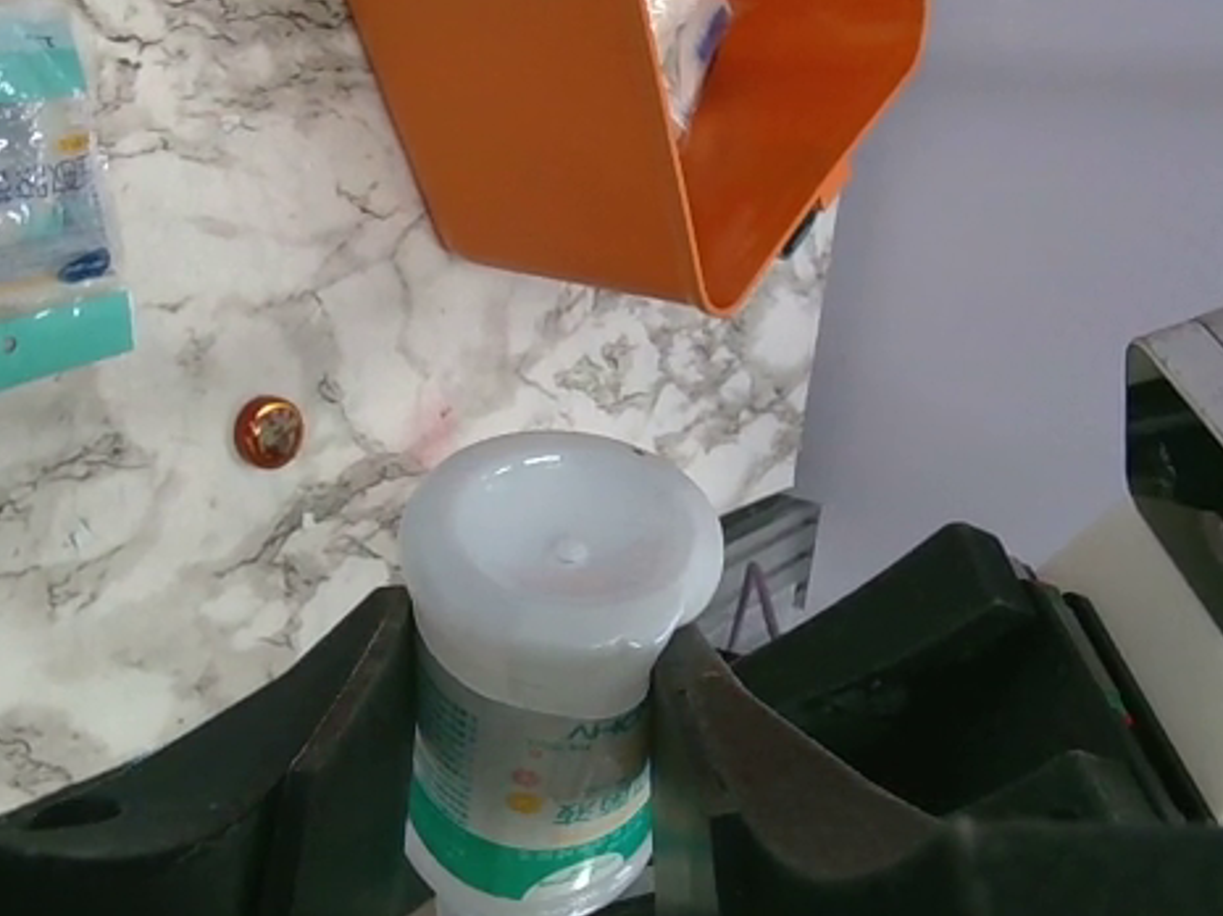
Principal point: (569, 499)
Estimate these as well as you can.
What is the 3D position of the small copper disc relative to the camera, given as x, y, z in inches with axes x right, y down, z forward?
Answer:
(-4.1, -1.0, 14.2)
